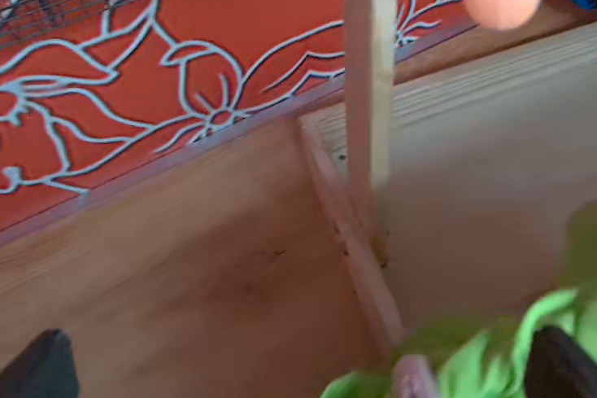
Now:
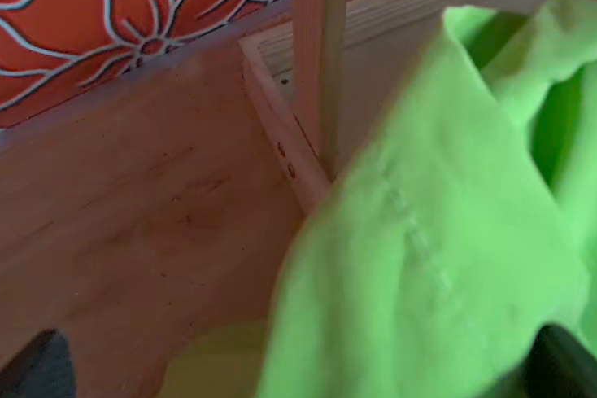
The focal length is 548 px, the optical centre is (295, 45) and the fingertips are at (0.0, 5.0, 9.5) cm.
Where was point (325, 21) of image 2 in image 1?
[372, 116]
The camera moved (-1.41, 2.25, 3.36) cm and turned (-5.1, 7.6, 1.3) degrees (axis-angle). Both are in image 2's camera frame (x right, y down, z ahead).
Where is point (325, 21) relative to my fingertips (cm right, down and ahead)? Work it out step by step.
In image 1: (372, 116)
Lens distortion: small, but non-square pixels can throw off triangulation
Estimated depth ≈ 32.5 cm
Right of the camera = (x − centre x) × depth ÷ focal length = (325 − 295) × 32.5 ÷ 548 = 1.8 cm
Down from the camera = (y − centre y) × depth ÷ focal length = (21 − 45) × 32.5 ÷ 548 = -1.4 cm
Offset = (right, down, depth) − fingertips = (1.8, -1.4, 32.5) − (0.0, 5.0, 9.5) = (1.8, -6.4, 23.0) cm
Between the fingers? no
